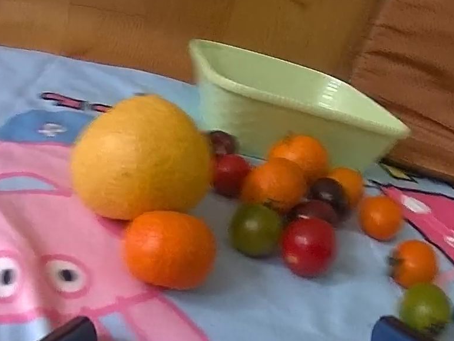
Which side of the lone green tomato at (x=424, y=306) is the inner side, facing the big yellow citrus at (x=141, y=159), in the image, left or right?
Left
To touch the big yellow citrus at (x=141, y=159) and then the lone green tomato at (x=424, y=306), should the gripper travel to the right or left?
Right
